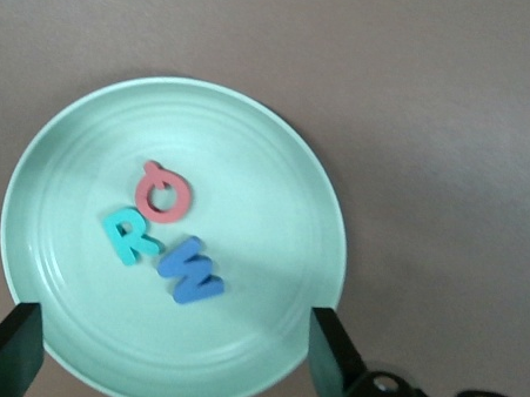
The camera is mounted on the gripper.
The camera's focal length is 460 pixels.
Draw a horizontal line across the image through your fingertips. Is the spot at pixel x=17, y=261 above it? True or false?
true
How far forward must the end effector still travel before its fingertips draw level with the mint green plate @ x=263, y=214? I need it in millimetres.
110 mm
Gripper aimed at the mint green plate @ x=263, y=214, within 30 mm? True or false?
false
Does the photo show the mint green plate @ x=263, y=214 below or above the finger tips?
above
